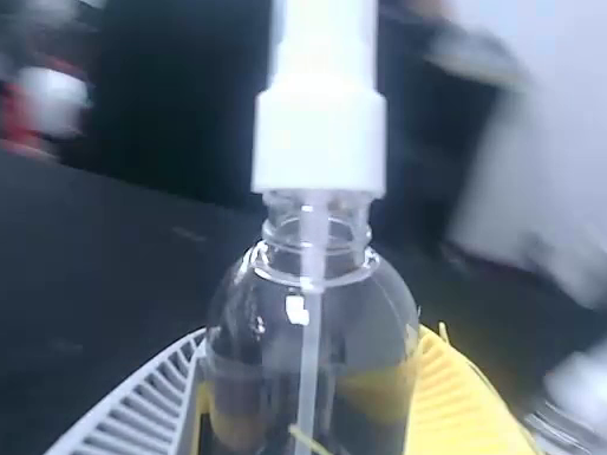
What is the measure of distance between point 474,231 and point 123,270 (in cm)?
157.5

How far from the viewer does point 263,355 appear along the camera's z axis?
0.095 metres

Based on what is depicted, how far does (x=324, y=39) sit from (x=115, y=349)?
0.287 meters

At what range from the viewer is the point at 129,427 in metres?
0.091

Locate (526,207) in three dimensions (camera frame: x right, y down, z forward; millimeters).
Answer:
(666, -60, 1628)

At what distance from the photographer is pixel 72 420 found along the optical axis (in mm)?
283

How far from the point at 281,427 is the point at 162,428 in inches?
0.82

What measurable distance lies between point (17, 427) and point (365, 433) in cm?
24.6

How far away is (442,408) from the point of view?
97 millimetres

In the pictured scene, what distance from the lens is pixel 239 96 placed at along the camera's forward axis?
0.606 m

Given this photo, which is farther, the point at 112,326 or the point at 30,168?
the point at 30,168

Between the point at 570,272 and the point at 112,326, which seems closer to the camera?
the point at 112,326

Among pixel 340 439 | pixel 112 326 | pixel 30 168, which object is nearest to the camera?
pixel 340 439

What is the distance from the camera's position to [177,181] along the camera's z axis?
68.0 cm

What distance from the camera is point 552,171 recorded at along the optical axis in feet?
5.033

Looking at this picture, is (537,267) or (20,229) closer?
(20,229)

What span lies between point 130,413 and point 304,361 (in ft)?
0.104

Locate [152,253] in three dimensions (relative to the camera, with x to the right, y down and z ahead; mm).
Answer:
(-116, 20, 411)

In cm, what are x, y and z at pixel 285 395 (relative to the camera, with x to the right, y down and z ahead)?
(-0.3, 3.0, 9.4)

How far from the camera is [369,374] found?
0.096 m

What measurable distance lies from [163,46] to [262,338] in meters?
0.564

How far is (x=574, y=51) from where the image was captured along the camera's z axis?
1.447 meters

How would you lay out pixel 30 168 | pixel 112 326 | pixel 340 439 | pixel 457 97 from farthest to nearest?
pixel 457 97, pixel 30 168, pixel 112 326, pixel 340 439
